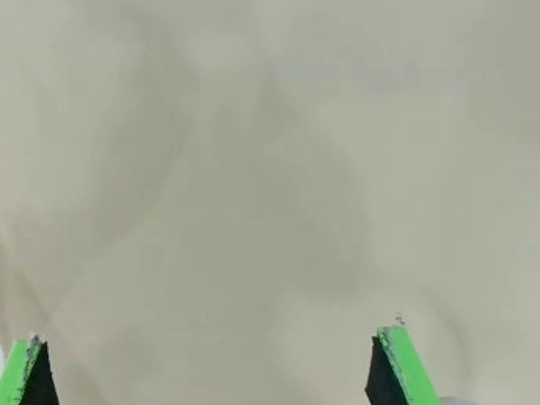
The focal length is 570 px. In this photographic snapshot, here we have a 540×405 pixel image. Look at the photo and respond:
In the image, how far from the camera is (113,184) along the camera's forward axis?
0.249m

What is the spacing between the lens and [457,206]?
9.70 inches

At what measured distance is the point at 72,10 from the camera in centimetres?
25.8

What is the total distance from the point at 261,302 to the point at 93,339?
78 millimetres

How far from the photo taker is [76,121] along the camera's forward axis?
0.252m

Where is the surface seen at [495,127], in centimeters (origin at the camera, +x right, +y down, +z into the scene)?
(10.5, -3.4, 24.9)

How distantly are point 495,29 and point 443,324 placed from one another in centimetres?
14.1

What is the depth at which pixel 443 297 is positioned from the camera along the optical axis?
243 millimetres

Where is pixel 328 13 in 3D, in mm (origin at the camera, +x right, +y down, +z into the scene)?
(29, -88, 256)

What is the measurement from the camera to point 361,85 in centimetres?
25.2

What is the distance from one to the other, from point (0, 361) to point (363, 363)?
165 millimetres

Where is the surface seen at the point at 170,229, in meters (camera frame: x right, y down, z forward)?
(-0.044, 0.012, 0.247)

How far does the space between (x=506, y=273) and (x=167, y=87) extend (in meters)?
0.176

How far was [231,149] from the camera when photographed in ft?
0.820

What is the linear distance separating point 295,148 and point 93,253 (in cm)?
10.2

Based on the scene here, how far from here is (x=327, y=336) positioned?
0.792 feet

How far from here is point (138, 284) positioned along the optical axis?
24.5 cm

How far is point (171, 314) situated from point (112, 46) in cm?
12.8
